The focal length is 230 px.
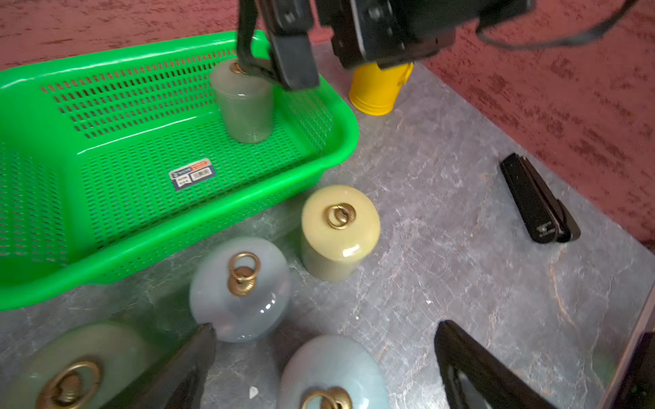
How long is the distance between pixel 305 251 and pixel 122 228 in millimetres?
226

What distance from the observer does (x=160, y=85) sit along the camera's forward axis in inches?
12.80

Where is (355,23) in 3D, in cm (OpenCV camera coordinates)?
(1.3, -6.8, 9.2)

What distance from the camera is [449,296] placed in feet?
0.980

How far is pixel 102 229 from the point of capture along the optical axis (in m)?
0.274

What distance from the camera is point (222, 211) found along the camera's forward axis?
0.682ft

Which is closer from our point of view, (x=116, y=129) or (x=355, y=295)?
(x=355, y=295)

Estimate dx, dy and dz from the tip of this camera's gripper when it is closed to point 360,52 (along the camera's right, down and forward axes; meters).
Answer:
(0.015, -0.110, 0.002)

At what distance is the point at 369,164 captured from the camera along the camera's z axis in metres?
0.389

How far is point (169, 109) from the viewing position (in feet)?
1.144

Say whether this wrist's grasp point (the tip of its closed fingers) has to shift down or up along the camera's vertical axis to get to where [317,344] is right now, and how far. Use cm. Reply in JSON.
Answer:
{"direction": "down", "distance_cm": 5.1}

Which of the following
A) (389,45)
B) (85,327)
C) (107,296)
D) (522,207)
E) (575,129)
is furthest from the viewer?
(575,129)

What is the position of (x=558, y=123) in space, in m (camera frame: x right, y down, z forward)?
(0.467, -0.148, 0.459)

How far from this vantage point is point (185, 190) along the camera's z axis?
314 millimetres

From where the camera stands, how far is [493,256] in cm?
33.6

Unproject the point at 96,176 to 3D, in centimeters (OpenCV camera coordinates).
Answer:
(-30.5, -3.3, 30.6)

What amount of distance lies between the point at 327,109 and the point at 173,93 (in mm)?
232

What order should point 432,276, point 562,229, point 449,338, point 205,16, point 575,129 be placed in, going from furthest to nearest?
point 575,129, point 205,16, point 562,229, point 432,276, point 449,338

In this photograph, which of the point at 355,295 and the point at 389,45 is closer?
the point at 389,45

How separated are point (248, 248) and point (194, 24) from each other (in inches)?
17.07

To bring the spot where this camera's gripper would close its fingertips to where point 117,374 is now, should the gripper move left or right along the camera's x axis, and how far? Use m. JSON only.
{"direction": "left", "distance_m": 0.135}

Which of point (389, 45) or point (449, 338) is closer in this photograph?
point (449, 338)

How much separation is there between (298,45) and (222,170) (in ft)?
0.889

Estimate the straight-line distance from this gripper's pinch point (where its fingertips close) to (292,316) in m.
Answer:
0.185

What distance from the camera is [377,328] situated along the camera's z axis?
0.882 feet

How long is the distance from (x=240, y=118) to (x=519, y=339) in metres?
0.451

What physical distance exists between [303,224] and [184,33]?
1.404 feet
